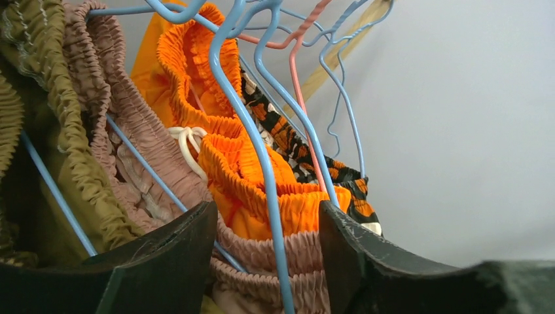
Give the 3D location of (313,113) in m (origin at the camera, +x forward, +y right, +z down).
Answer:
(0.580, 0.065, -0.095)

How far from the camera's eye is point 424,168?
555mm

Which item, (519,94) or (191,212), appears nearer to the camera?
(191,212)

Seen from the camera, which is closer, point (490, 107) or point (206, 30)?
point (206, 30)

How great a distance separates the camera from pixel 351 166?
0.591 meters

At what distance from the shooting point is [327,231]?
11.7cm

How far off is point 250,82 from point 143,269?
290 mm

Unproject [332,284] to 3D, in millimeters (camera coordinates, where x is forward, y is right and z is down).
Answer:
(107, 20, 48)

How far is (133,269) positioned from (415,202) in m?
0.600

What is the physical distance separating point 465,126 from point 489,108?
0.048 metres

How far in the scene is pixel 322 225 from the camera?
129mm

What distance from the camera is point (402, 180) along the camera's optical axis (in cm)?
57.0

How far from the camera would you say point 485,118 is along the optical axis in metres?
0.508

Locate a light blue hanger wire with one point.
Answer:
[262,163]

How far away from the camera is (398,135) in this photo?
0.552 metres

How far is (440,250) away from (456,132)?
24.9 centimetres

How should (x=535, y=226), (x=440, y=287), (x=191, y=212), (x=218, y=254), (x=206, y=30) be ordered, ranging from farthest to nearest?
(x=535, y=226) > (x=206, y=30) > (x=218, y=254) > (x=191, y=212) > (x=440, y=287)

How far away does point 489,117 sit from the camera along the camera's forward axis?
50.5 centimetres
